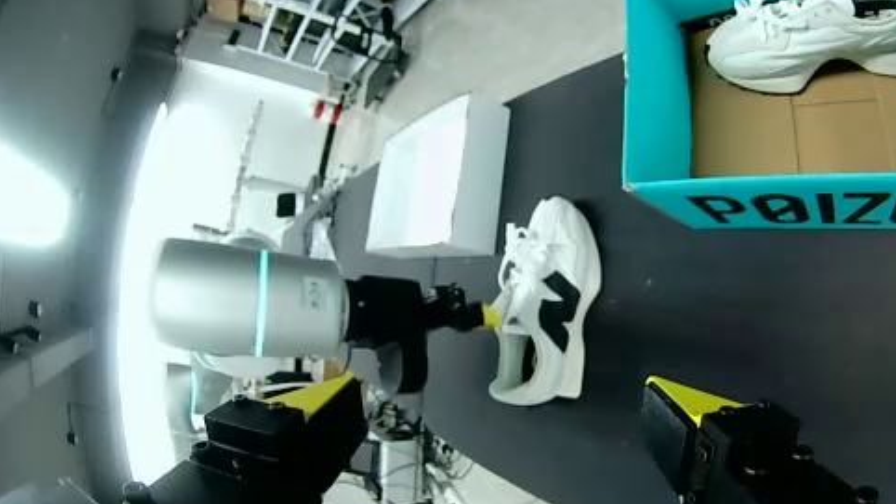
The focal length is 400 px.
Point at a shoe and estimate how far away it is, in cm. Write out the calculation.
Pixel: (549, 276)
Opposite edges: (527, 404), (563, 199)
Span in the image = √((563 − 527)² + (404 − 199)²) = 208 px
Real span ≈ 28.1 cm
Depth = focal length × real span ÷ span in the image = 400 × 28.1 ÷ 208 = 54.0 cm
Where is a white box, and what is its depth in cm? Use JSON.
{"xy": [437, 196], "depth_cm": 88.1}
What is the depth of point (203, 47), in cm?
337.6
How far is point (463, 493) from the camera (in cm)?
180.0
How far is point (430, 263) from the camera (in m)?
0.876
